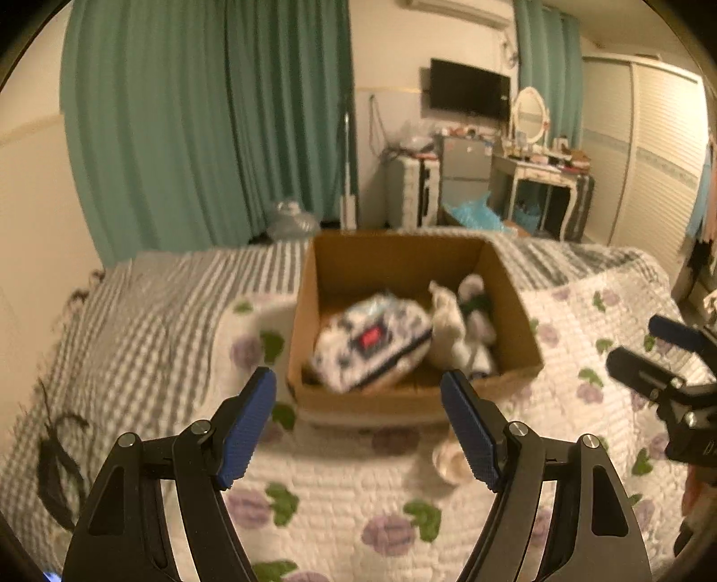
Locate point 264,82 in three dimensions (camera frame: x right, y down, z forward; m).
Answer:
(-0.669, -1.590, 1.449)

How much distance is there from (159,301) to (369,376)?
1.191 ft

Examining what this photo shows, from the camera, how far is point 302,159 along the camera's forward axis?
1.88 meters

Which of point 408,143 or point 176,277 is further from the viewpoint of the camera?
point 408,143

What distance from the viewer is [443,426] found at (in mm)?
266

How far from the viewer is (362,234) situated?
30.3cm

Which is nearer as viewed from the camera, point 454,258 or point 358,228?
point 454,258

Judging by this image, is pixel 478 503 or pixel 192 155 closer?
pixel 478 503

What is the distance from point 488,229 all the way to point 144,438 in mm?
1701

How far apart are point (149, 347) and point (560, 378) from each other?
0.55 meters

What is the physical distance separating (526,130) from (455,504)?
8.592 feet

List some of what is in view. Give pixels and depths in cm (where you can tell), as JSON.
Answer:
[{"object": "grey striped blanket", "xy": [157, 305], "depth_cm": 35.5}, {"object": "open cardboard box", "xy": [309, 323]}, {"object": "white plush toy", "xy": [448, 329], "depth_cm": 26.0}, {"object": "wall TV", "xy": [468, 92], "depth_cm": 152.8}, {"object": "dressing table", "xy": [538, 179], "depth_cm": 161.7}]

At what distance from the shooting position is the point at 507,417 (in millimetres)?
261

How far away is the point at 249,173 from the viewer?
1820mm

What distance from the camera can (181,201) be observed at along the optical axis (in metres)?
1.04

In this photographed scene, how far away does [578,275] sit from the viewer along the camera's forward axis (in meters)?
0.42

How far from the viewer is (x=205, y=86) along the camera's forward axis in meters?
1.07

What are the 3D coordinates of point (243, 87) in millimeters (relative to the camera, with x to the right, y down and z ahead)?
(-814, -1539, 1423)
